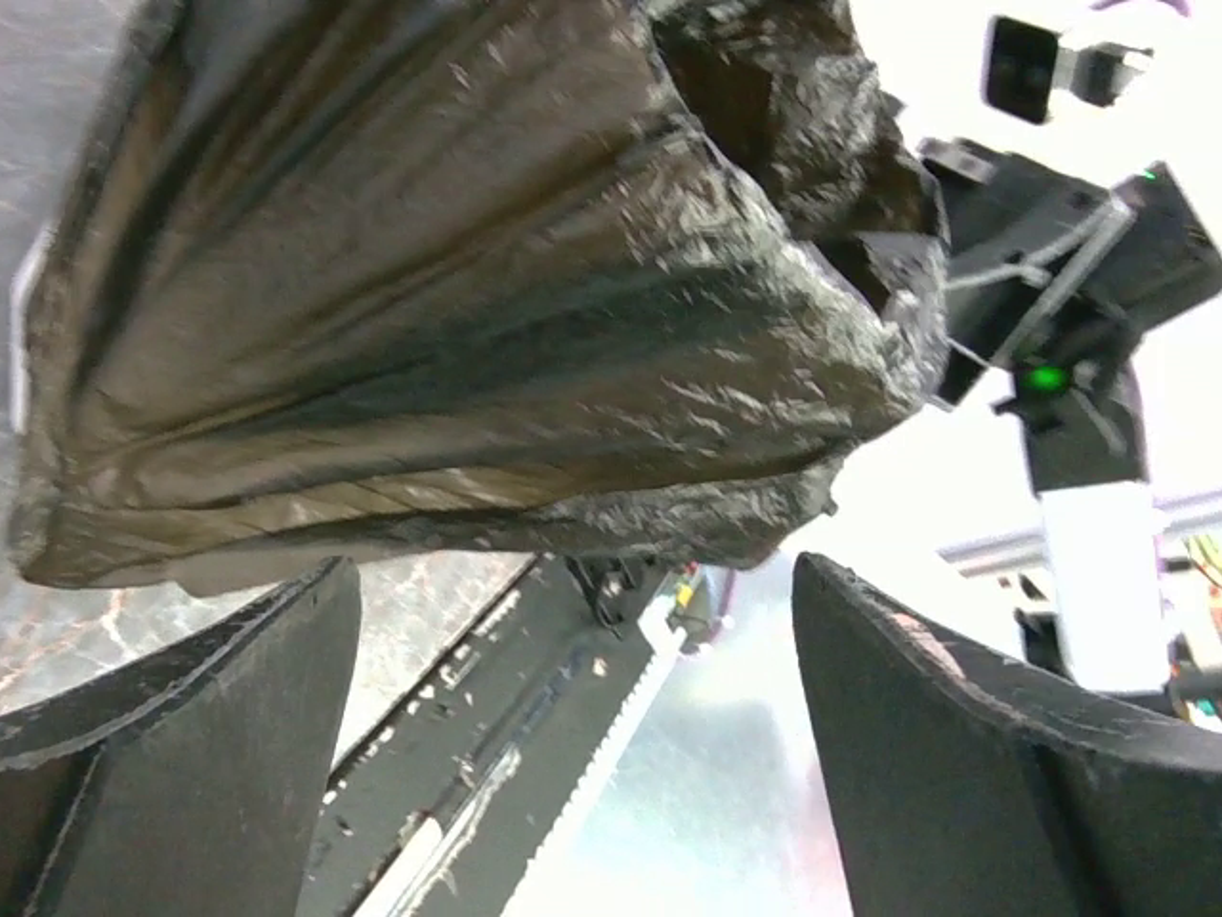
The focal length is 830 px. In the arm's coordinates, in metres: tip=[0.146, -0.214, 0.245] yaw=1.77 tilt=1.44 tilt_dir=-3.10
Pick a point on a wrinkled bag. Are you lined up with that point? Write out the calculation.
Wrinkled bag: pixel (485, 287)
Going straight down, the gripper lands at: (58, 726)
Offset right in the picture ≈ -0.028 m (as if seen from straight overhead; perspective puts the point's pixel right of the landing spot)
Offset up in the picture ≈ 0.044 m
Picture right, in the arm's axes = (cos(yaw), sin(yaw)) = (cos(1.77), sin(1.77)) = (-0.198, 0.980)
Picture up, in the arm's axes = (-sin(yaw), cos(yaw)) = (-0.980, -0.198)
Move = offset right × picture right + offset up × picture up = -0.028 × (-0.198, 0.980) + 0.044 × (-0.980, -0.198) = (-0.038, -0.036) m
Target = tip + move = (0.146, -0.214) + (-0.038, -0.036) = (0.108, -0.250) m
Distance to move = √((-0.038)² + (-0.036)²) = 0.052 m
Lined up (within 0.02 m)? 0.052 ≥ 0.02, so no
